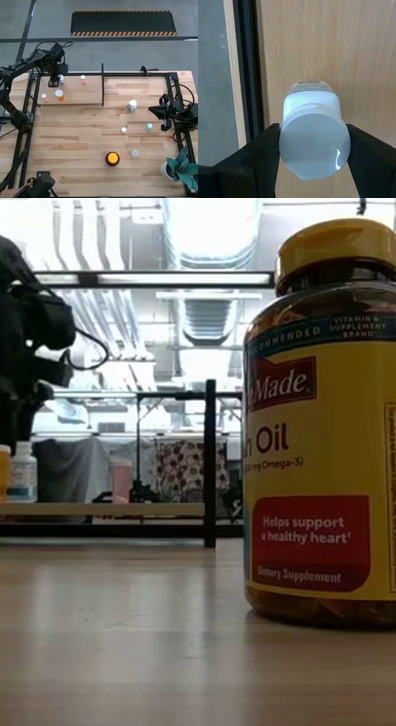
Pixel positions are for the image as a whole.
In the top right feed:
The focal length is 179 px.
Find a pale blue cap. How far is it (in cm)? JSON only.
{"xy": [312, 136], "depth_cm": 8.9}
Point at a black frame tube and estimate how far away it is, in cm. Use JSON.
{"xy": [246, 65], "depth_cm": 20.5}
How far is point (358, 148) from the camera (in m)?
0.084
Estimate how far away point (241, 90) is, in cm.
21.9
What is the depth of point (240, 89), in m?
0.220
